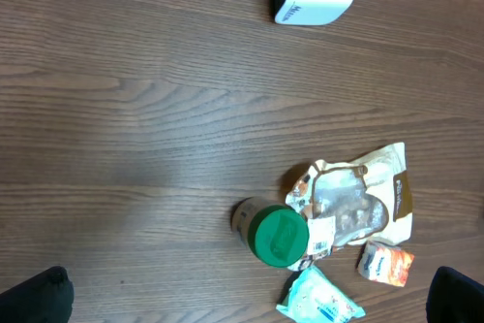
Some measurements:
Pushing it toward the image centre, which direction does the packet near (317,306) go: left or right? Left.
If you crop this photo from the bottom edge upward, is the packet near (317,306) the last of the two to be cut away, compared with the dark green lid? No.
